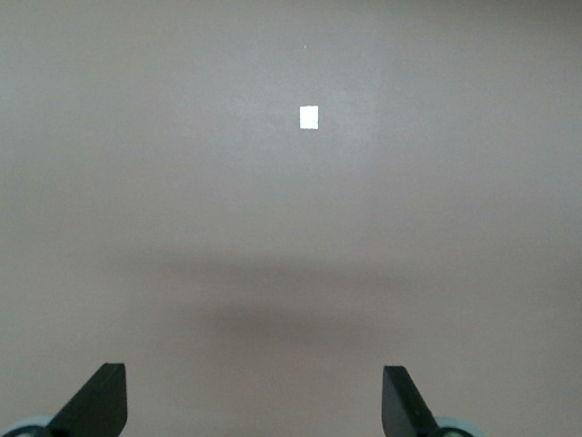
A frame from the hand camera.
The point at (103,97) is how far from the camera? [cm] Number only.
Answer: 58.2
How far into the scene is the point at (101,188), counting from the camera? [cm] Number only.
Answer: 59.8
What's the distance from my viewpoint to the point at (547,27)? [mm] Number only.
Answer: 557
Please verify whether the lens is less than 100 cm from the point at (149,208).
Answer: yes
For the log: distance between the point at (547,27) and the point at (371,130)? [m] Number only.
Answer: 0.260
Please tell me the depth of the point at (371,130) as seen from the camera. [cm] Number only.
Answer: 58.0
